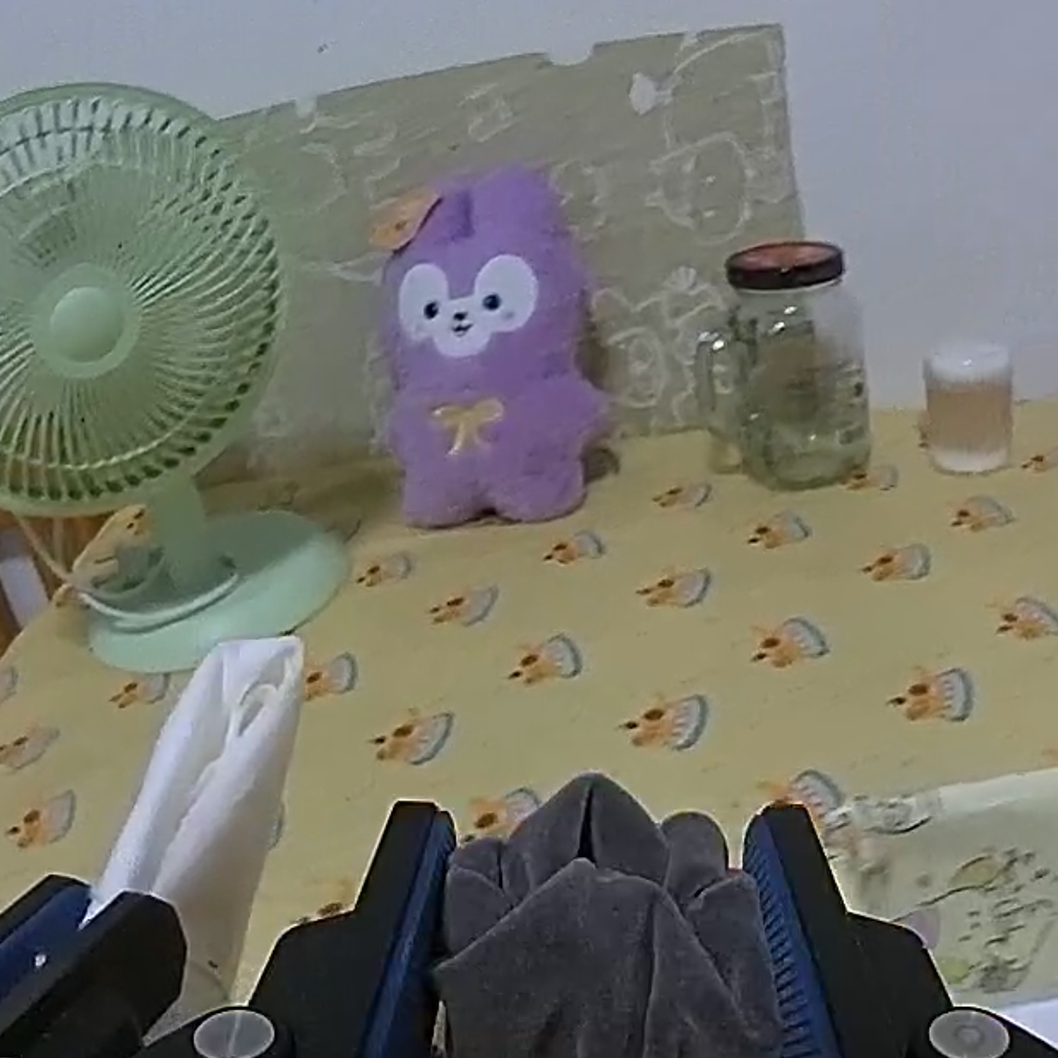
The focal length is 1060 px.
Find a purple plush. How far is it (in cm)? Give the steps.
Location: (496, 412)
Edges: (393, 367), (580, 333)
Apparent size = √((580 - 393)² + (367 - 333)²) = 190 px
Actual size ≈ 11.8 cm
Distance = focal length × actual size / apparent size = 1060 × 11.8 / 190 = 65.8 cm
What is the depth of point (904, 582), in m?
0.522
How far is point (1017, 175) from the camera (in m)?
0.644
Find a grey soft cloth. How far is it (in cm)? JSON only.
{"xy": [609, 1000], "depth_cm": 9.3}
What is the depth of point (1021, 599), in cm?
49.1
